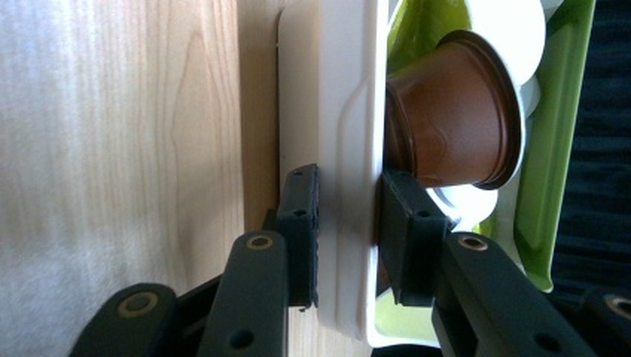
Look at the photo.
- Find the depth of the brown capsule seen at x=447, y=127. Tell me briefly.
- The depth is 10.5 cm.
- Straight-line distance, the brown capsule seen at x=447, y=127 to point x=185, y=220? Tell me briefly.
- About 8.9 cm.
- Camera-wise, point x=264, y=238 or point x=185, y=220, which is closer? Tell me briefly.
- Point x=264, y=238 is in front.
- I'm wondering how far point x=167, y=72 is from point x=399, y=113. Tell me briefly.
- 6.9 cm or so.
- How far from the camera would you say point x=314, y=146 is? Tell me briefly.
- Somewhere near 11.0 cm.
- Estimate the camera's range to point x=182, y=20. Tell me briefly.
- Maybe 9.2 cm.
- depth of point x=167, y=72
Tell me briefly.
- Depth: 8.9 cm.
- depth of point x=399, y=113
Tell me briefly.
- Point x=399, y=113 sits about 10.2 cm away.
